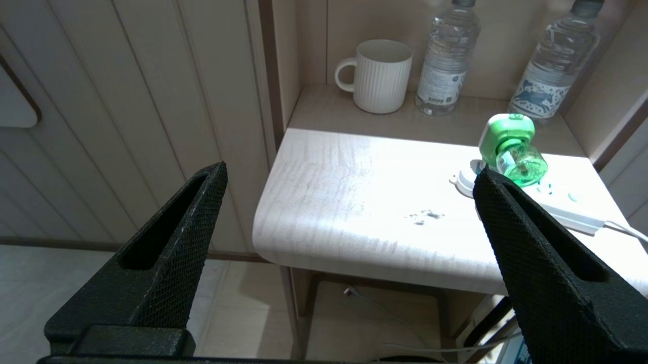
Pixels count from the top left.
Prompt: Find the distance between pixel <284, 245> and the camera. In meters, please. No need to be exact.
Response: 0.36 m

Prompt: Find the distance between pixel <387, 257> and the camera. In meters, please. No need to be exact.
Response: 0.35 m

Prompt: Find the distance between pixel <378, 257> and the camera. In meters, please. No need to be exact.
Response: 0.35 m

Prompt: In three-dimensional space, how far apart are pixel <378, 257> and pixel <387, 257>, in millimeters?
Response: 9 mm

